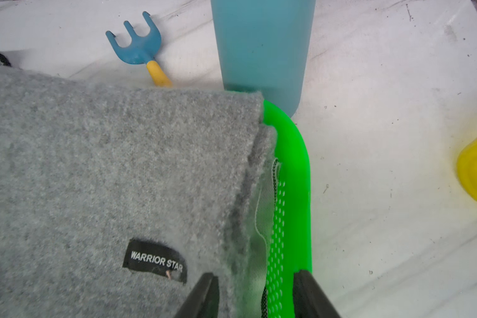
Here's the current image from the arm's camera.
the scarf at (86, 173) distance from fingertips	14 centimeters
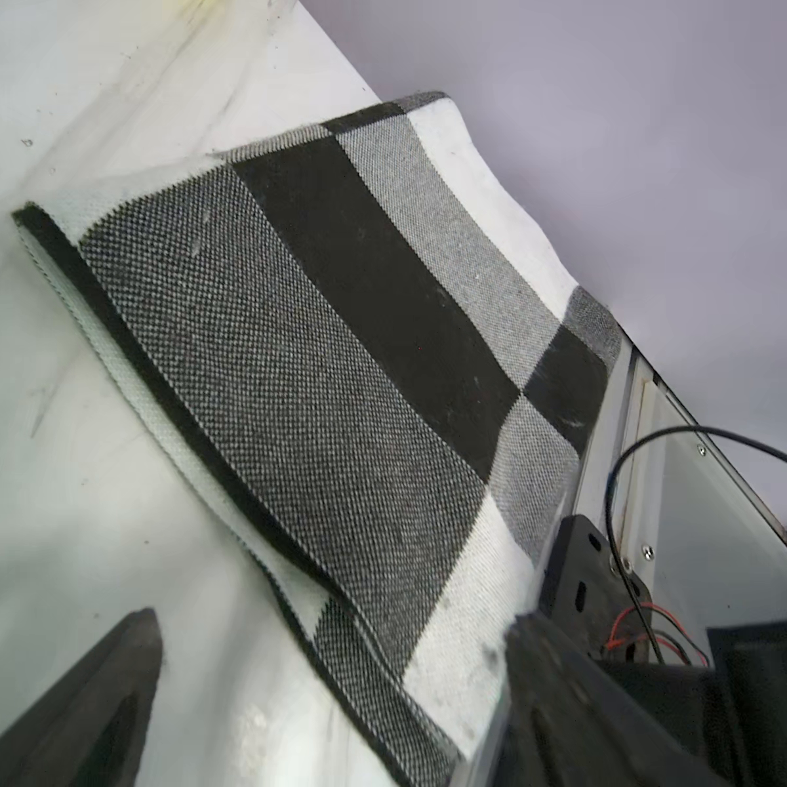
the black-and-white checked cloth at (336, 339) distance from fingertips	12 centimeters
